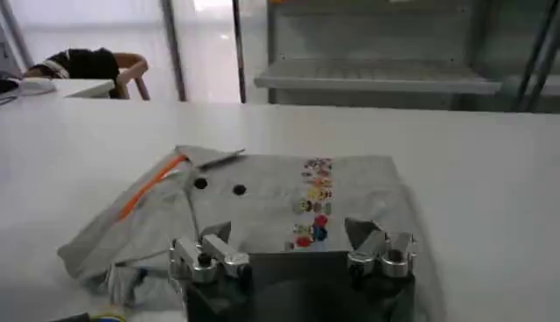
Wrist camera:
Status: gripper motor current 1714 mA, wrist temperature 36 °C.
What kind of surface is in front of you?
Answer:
A plain white tabletop
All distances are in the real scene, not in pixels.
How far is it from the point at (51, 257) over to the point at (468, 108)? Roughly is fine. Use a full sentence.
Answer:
The distance of the point at (51, 257) from the point at (468, 108) is about 1533 millimeters.
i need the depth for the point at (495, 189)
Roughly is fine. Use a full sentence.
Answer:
The range from the camera to the point at (495, 189) is 337 millimeters.
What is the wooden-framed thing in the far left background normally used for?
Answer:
Sitting on
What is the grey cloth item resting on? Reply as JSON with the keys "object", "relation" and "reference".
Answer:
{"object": "grey cloth item", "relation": "on", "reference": "white table"}
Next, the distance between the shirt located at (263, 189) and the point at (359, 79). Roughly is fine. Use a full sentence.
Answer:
The shirt located at (263, 189) and the point at (359, 79) are 955 millimeters apart.
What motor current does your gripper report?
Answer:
1714 mA
